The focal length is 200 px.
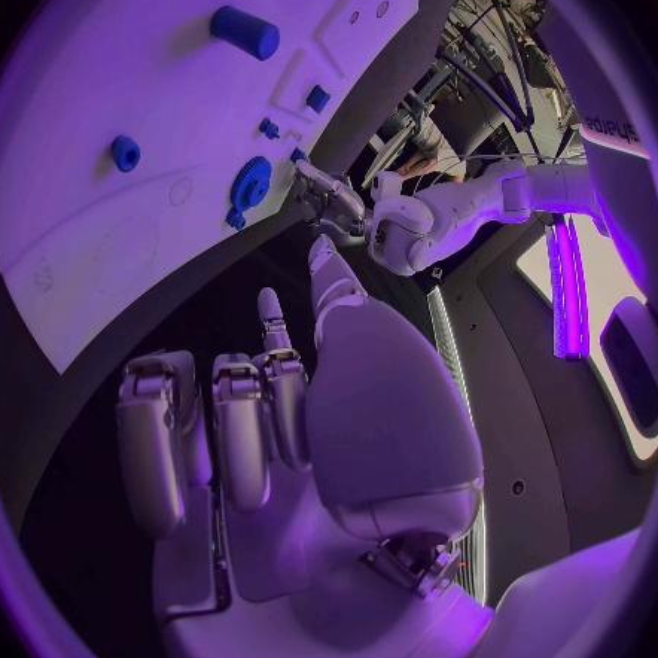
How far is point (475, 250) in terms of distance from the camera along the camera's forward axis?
6.963 ft

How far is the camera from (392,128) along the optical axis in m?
1.31

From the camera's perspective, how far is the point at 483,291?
169.0 cm

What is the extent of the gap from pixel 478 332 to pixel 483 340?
9.4 cm

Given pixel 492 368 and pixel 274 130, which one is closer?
pixel 274 130

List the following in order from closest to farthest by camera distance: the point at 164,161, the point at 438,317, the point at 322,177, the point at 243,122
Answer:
the point at 164,161
the point at 243,122
the point at 322,177
the point at 438,317

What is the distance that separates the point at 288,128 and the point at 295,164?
65 millimetres

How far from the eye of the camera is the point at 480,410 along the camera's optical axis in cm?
112.8

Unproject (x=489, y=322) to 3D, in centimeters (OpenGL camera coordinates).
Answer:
(141.6, 5.5, -144.9)

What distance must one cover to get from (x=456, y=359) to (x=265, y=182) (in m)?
1.84

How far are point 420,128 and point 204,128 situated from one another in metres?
1.72

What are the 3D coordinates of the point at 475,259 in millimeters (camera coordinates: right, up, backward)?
(1805, 689, -2039)

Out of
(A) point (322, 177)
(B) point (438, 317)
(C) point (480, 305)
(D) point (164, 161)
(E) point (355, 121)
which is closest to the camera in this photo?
(D) point (164, 161)

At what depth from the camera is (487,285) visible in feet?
5.51

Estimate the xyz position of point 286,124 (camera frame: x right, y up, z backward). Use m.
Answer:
(-0.049, 0.196, -0.189)

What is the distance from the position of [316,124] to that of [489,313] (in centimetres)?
194.3

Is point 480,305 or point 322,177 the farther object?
point 480,305

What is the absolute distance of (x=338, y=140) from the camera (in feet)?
1.24

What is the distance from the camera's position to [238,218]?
226mm

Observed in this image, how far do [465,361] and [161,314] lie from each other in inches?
74.03

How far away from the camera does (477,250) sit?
209.6 cm

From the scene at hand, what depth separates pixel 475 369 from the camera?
1333 mm

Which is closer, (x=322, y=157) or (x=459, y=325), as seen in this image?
(x=322, y=157)
